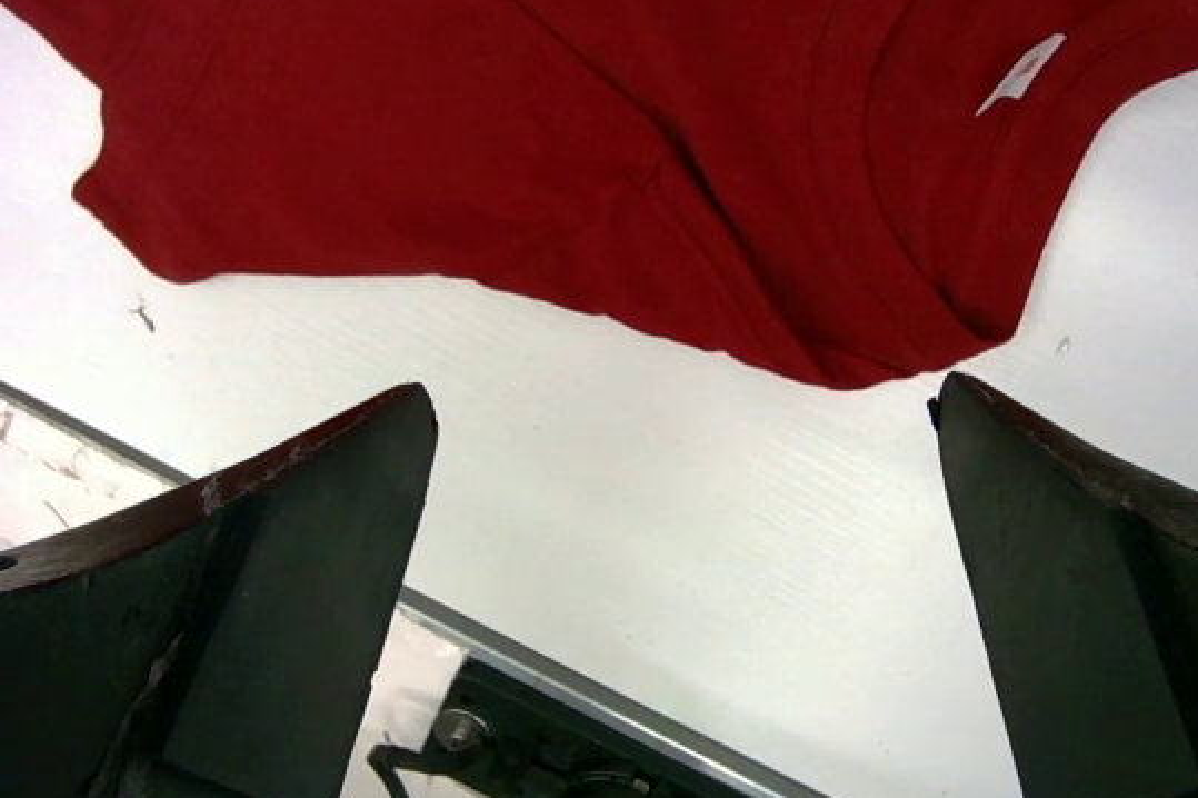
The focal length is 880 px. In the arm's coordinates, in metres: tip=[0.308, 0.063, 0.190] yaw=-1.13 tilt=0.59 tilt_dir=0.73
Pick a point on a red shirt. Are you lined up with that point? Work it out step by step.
Red shirt: at (634, 32)
Spot straight below the gripper: (788, 197)
Error right in the picture ≈ -0.051 m
Error up in the picture ≈ 0.054 m
Picture right, in the arm's axes = (cos(yaw), sin(yaw)) = (cos(-1.13), sin(-1.13)) = (0.427, -0.904)
Picture up, in the arm's axes = (-sin(yaw), cos(yaw)) = (0.904, 0.427)
Move = error right × picture right + error up × picture up = -0.051 × (0.427, -0.904) + 0.054 × (0.904, 0.427) = (0.027, 0.069) m
Goal = tip + move = (0.308, 0.063) + (0.027, 0.069) = (0.335, 0.132) m
Distance to move = √(0.027² + 0.069²) = 0.074 m
Lined up (within 0.02 m)? 0.074 ≥ 0.02, so no
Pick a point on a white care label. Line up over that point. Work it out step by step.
White care label: at (1019, 76)
Spot straight below the gripper: (788, 197)
Error right in the picture ≈ 0.071 m
Error up in the picture ≈ 0.041 m
Picture right, in the arm's axes = (cos(yaw), sin(yaw)) = (cos(-1.13), sin(-1.13)) = (0.427, -0.904)
Picture up, in the arm's axes = (-sin(yaw), cos(yaw)) = (0.904, 0.427)
Move = error right × picture right + error up × picture up = 0.071 × (0.427, -0.904) + 0.041 × (0.904, 0.427) = (0.067, -0.047) m
Goal = tip + move = (0.308, 0.063) + (0.067, -0.047) = (0.375, 0.016) m
Distance to move = √(0.067² + (-0.047)²) = 0.082 m
Lined up before moving (within 0.02 m)? 0.082 ≥ 0.02, so no
